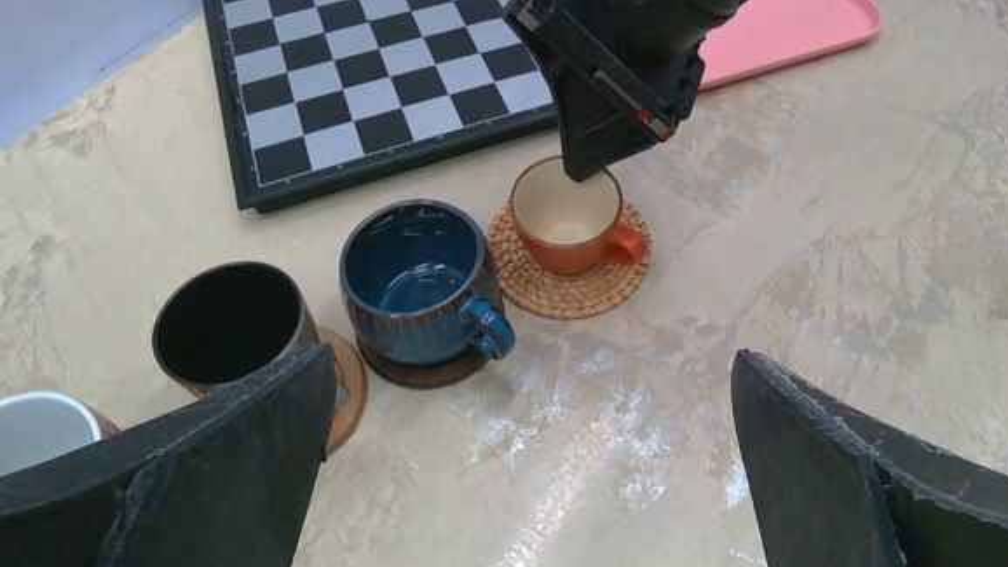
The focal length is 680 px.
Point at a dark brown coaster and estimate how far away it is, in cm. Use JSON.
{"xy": [440, 375], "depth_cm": 38.9}
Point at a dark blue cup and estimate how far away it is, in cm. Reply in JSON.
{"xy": [421, 288], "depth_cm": 41.4}
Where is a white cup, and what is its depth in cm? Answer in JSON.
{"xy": [44, 424], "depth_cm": 29.3}
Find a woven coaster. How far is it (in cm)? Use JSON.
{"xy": [590, 293], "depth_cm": 42.3}
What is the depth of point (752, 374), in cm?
13.3
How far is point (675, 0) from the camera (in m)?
0.285
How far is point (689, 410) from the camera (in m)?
0.385
